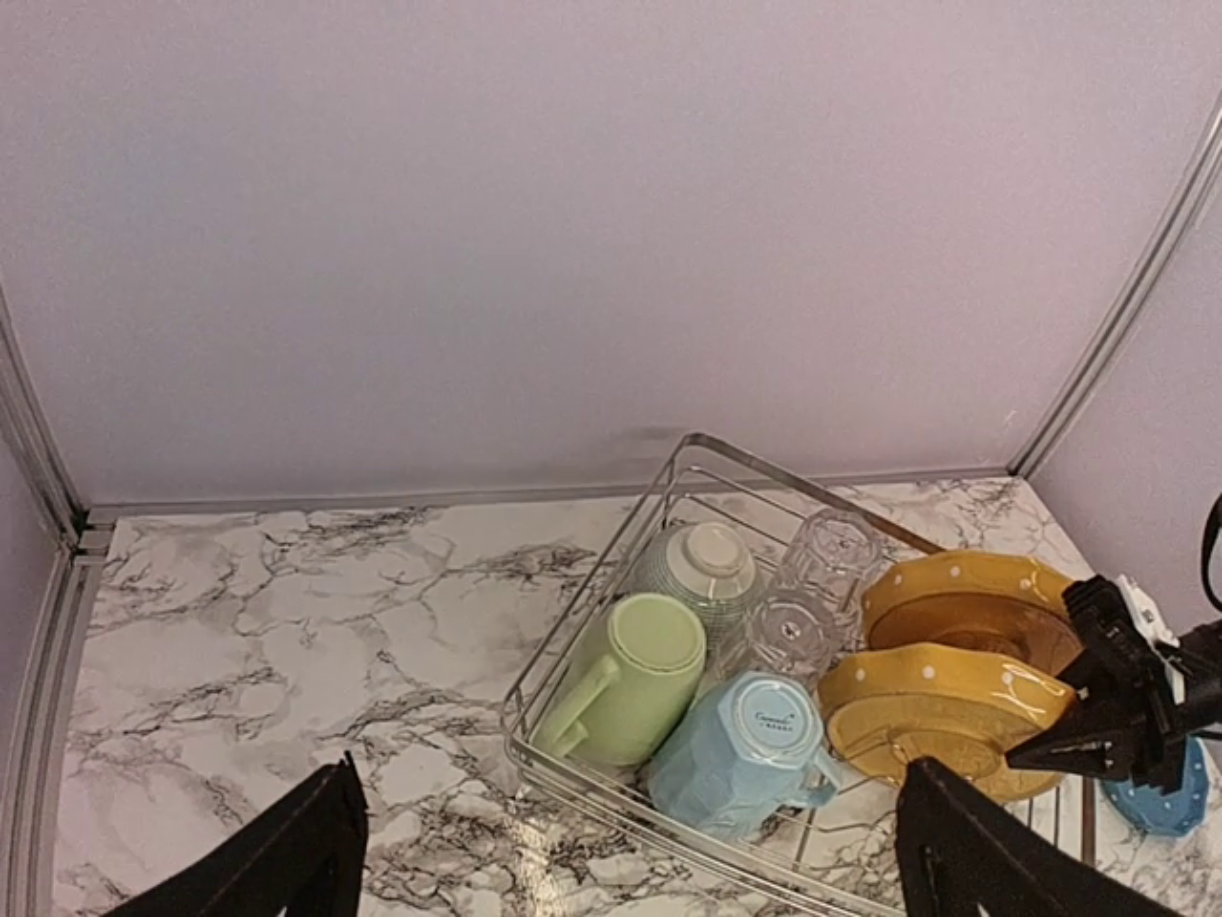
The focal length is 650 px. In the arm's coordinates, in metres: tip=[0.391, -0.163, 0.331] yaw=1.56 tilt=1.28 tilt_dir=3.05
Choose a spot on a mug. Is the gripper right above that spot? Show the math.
Mug: at (745, 751)
Spot straight below the gripper: below the picture
Gap right in the picture: about 0.107 m
Gap up in the picture: about 0.096 m
Picture right, in the arm's axes = (cos(yaw), sin(yaw)) = (cos(1.56), sin(1.56)) = (0.011, 1.000)
Picture up, in the arm's axes = (-sin(yaw), cos(yaw)) = (-1.000, 0.011)
Move = gap right * picture right + gap up * picture up = 0.107 * (0.011, 1.000) + 0.096 * (-1.000, 0.011) = (-0.095, 0.108) m
Target = tip + move = (0.391, -0.163) + (-0.095, 0.108) = (0.296, -0.055) m
Length of the move = sqrt((-0.095)^2 + 0.108^2) = 0.144 m
Lined up (within 0.02 m)? 0.144 >= 0.02, so no
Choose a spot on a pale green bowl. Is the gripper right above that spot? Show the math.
Pale green bowl: at (705, 570)
Spot straight below the gripper: below the picture
Gap right in the picture: about 0.119 m
Gap up in the picture: about 0.264 m
Picture right, in the arm's axes = (cos(yaw), sin(yaw)) = (cos(1.56), sin(1.56)) = (0.011, 1.000)
Picture up, in the arm's axes = (-sin(yaw), cos(yaw)) = (-1.000, 0.011)
Move = gap right * picture right + gap up * picture up = 0.119 * (0.011, 1.000) + 0.264 * (-1.000, 0.011) = (-0.263, 0.122) m
Target = tip + move = (0.391, -0.163) + (-0.263, 0.122) = (0.128, -0.041) m
Length of the move = sqrt((-0.263)^2 + 0.122^2) = 0.290 m
Lined up (within 0.02 m)? 0.290 >= 0.02, so no
